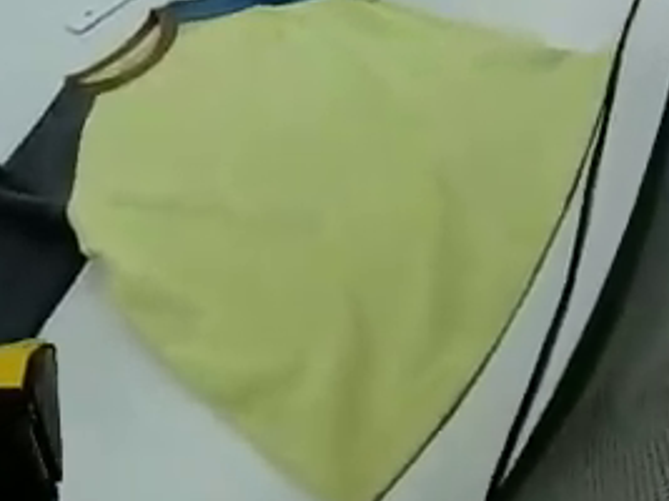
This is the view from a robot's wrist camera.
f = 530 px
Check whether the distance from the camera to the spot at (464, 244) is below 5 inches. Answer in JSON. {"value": false}
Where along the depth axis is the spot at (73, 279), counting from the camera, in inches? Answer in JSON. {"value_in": 13.1}
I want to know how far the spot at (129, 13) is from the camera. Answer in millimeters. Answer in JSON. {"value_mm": 526}
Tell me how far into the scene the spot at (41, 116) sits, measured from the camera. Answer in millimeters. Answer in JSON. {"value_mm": 444}
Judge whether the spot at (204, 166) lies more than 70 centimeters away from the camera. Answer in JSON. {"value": false}
